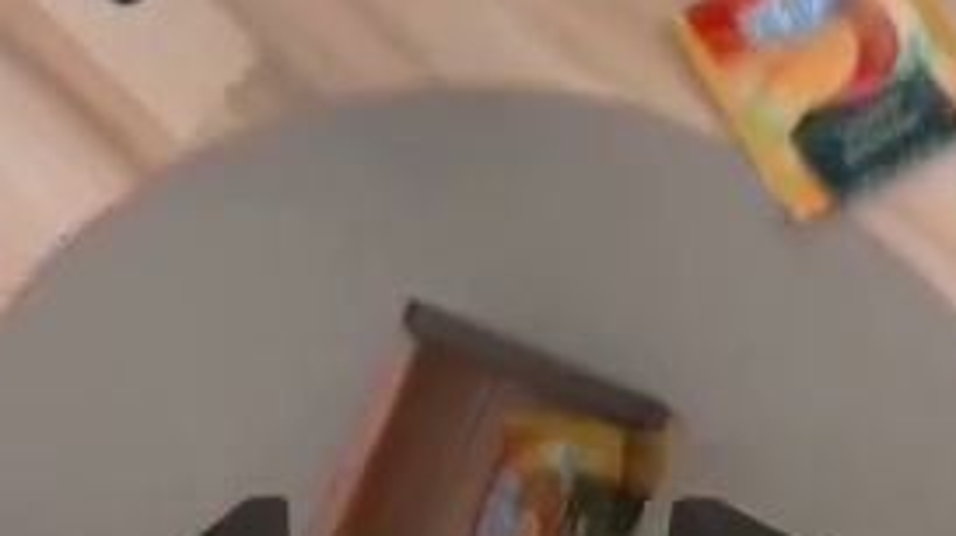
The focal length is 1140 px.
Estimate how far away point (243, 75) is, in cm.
37.7
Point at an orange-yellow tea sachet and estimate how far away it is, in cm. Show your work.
Position in the image: (849, 78)
Edge pixels: (737, 129), (933, 7)
Size in the image = √((933 − 737)² + (129 − 7)²) = 231 px
Actual size ≈ 6.4 cm
Depth = focal length × actual size ÷ size in the image = 1140 × 6.4 ÷ 231 = 31.6 cm
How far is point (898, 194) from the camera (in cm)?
32.1
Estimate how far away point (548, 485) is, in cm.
28.7
